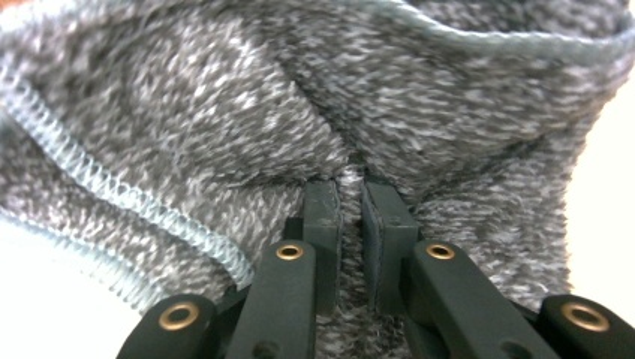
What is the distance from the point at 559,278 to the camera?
97 mm

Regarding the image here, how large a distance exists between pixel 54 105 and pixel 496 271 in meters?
0.138

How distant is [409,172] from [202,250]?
69 millimetres

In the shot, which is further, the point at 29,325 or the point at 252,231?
the point at 29,325

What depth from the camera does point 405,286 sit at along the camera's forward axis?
0.249ft

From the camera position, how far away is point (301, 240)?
8.2cm

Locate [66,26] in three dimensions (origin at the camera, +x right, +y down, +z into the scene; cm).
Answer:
(-6.5, -4.0, 8.4)

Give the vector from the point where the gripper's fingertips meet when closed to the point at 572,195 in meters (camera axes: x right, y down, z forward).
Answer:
(0.121, 0.002, 0.052)

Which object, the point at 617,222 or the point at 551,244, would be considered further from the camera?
the point at 617,222

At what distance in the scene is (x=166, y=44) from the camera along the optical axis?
0.091m

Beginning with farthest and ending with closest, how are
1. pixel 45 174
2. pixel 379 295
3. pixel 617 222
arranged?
pixel 617 222
pixel 45 174
pixel 379 295

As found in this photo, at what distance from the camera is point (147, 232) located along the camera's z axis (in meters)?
0.106

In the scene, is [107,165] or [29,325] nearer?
[107,165]

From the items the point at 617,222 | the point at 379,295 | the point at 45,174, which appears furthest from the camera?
the point at 617,222

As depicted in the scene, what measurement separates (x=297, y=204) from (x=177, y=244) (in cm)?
4.1

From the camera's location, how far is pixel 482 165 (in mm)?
95

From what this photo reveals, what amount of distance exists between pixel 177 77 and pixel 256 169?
0.117ft

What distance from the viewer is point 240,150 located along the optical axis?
0.330 ft

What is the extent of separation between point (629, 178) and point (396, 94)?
6.32 inches

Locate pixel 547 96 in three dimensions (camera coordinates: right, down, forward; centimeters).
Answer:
(5.4, -1.9, 7.5)

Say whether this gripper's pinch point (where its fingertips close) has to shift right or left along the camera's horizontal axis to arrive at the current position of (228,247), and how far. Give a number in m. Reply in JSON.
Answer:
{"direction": "left", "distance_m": 0.037}

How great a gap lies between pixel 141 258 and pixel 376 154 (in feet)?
0.269

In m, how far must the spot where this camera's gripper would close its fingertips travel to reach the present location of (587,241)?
0.131

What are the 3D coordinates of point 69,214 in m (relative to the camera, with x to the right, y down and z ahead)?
(-0.080, 0.012, 0.105)

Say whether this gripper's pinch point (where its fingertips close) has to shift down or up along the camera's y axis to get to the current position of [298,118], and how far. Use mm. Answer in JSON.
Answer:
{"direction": "up", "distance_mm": 24}

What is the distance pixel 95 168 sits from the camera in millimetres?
99

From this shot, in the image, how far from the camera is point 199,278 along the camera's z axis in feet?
0.337
